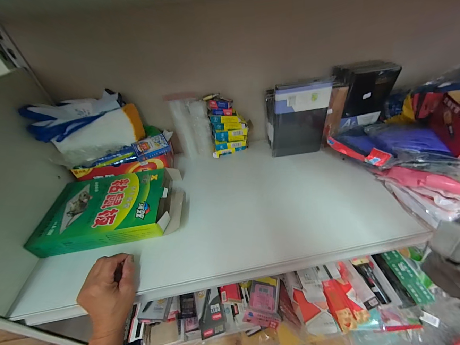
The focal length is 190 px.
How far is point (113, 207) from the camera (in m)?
0.462
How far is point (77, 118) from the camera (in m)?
0.463
